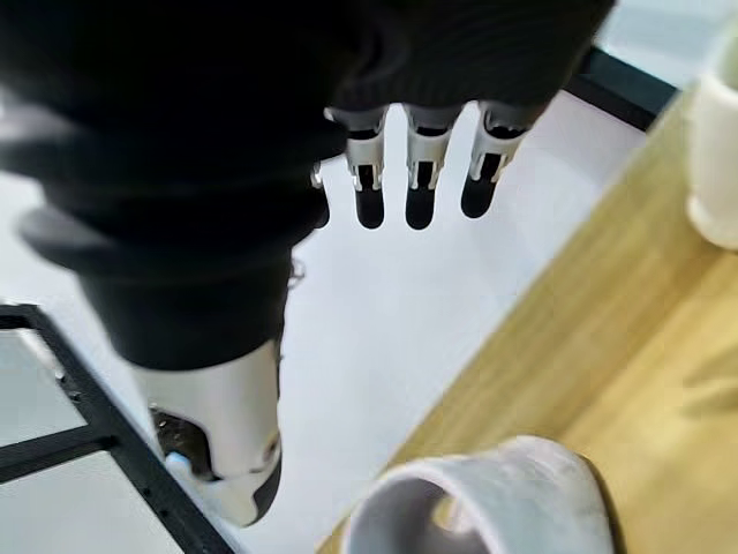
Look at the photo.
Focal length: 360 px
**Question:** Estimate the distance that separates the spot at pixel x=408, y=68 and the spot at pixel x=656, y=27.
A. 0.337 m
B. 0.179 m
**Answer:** A

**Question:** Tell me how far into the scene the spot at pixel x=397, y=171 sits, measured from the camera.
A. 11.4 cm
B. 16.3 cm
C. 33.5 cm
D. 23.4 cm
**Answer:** C

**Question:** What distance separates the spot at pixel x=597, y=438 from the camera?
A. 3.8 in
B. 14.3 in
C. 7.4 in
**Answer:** C

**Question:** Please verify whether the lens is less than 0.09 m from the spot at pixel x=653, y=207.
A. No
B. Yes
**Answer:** A

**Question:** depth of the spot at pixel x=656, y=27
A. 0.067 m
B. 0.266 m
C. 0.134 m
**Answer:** B

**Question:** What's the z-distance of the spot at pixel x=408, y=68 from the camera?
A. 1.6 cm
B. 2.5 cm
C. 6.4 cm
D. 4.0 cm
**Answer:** C

